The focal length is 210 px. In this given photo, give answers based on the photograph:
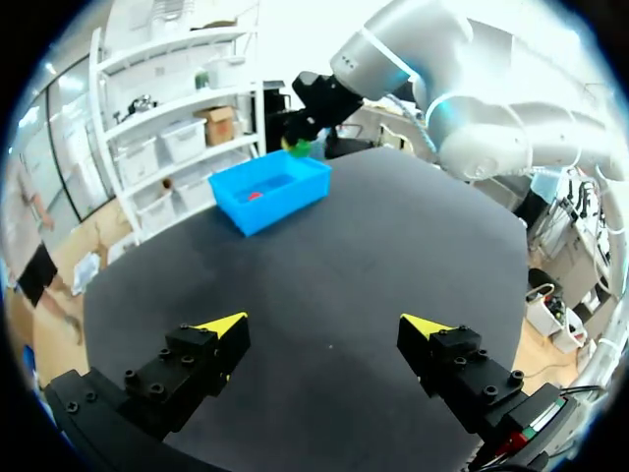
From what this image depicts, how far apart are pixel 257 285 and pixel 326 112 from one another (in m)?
0.280

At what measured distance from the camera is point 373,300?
29.3cm

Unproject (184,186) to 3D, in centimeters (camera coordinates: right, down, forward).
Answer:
(-97.2, -38.1, 117.8)

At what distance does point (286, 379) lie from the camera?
20.5 cm

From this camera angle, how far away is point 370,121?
2583 millimetres

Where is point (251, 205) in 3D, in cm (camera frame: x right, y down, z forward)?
(-12.3, -6.1, 33.5)

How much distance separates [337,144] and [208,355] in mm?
1710

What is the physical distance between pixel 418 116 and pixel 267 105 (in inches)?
67.19

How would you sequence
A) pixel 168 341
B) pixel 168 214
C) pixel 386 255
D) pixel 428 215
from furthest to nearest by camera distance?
pixel 168 214, pixel 428 215, pixel 386 255, pixel 168 341

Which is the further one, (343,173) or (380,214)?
(343,173)

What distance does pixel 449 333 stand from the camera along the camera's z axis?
0.071 m

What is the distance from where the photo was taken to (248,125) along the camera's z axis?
4.812ft

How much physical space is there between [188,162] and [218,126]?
1.040 feet

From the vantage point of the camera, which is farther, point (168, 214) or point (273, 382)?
point (168, 214)

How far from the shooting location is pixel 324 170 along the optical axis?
16.84 inches

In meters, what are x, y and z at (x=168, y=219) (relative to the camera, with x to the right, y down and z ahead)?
(-1.128, -0.153, 1.200)

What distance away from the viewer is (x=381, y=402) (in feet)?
0.606

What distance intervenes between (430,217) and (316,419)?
1.543 feet

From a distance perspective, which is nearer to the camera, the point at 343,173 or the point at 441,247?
the point at 441,247

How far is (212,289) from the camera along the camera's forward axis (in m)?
0.284

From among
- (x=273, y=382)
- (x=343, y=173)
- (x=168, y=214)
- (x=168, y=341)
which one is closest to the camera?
(x=168, y=341)

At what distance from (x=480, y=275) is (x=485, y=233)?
0.180 metres

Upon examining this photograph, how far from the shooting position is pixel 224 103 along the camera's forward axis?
4.467 ft
